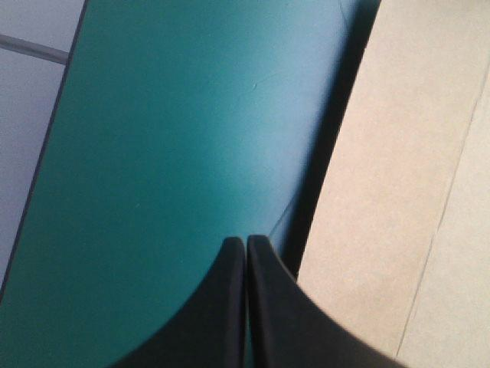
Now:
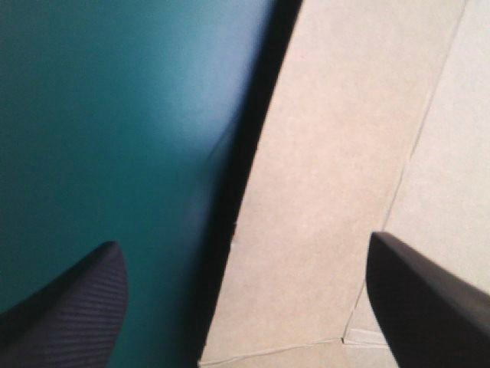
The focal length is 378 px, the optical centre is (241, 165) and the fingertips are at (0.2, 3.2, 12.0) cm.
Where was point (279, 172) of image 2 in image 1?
[329, 236]
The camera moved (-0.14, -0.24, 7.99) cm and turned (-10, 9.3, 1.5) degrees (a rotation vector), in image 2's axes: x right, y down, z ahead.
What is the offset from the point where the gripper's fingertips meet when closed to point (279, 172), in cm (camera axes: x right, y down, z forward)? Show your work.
In image 1: (329, 236)
Lens distortion: small
With the camera's turn undone = (329, 236) rotated by (10, -9.3, -1.5) degrees = (266, 167)
Disparity in x = 266 − 279 = -13 px
Pixels from centre = 266 − 241 = 25 px
Depth = (focal length × move right − pixels from centre × move ahead) / disparity = (378 × (-0.14) − 25 × 7.99) / (-13) = (-52.92 − 199.75) / (-13) = -252.67 / (-13) = 19.4 cm
Right of the camera = (x − centre x) × depth / focal length = (279 − 241) × 19.4 / 378 = 2.0 cm
Down from the camera = (y − centre y) × depth / focal length = (172 − 165) × 19.4 / 378 = 0.4 cm
Offset = (right, down, depth) − fingertips = (2.0, 0.4, 19.4) − (0.2, 3.2, 12.0) = (1.8, -2.8, 7.4) cm
Would the fingertips close on that exact spot? no
